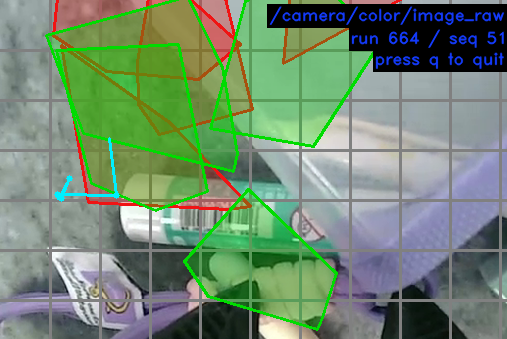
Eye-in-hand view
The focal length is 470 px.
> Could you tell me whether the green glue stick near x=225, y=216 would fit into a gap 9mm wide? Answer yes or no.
No
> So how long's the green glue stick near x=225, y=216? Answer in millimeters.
Maybe 54mm.
